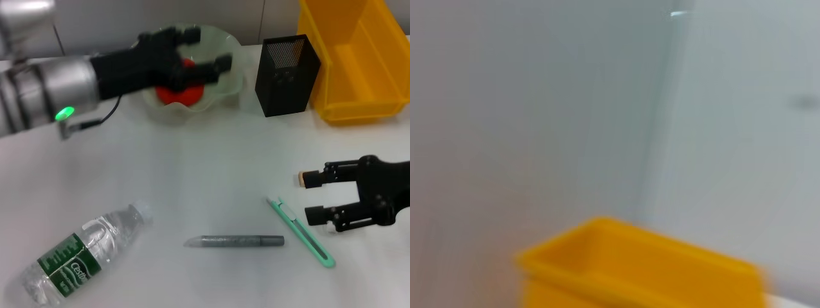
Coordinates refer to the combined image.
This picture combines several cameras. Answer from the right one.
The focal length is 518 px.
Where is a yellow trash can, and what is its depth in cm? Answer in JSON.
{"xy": [640, 265], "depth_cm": 53.1}
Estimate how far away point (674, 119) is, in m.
0.772
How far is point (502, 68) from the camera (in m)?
0.469
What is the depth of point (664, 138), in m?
0.782
